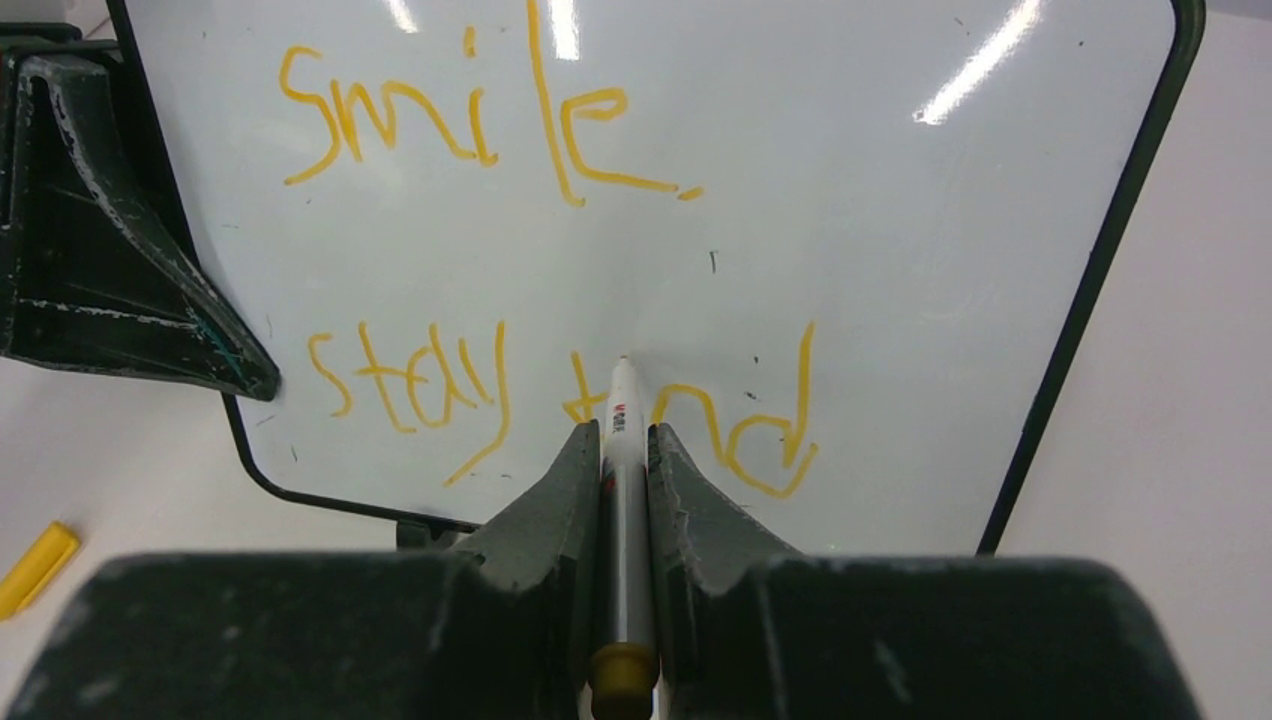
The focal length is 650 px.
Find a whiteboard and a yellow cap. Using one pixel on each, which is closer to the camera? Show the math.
Whiteboard: pixel (770, 195), depth: about 20.2 cm
Yellow cap: pixel (624, 660), depth: about 7.7 cm
Depths: 7.7 < 20.2
Answer: yellow cap
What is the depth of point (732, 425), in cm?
24.1
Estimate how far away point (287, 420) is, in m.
0.28
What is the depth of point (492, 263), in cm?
22.9
